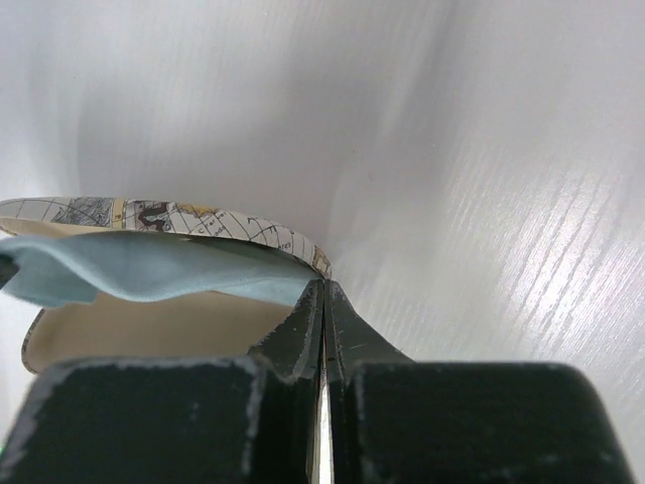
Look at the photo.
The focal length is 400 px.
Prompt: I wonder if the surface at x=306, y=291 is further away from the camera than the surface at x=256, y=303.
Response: No

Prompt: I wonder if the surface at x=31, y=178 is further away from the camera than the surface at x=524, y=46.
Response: Yes

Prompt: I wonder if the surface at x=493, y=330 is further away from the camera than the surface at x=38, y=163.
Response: No

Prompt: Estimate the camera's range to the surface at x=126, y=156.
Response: 205 mm

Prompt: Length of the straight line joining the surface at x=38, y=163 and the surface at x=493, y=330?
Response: 259 mm

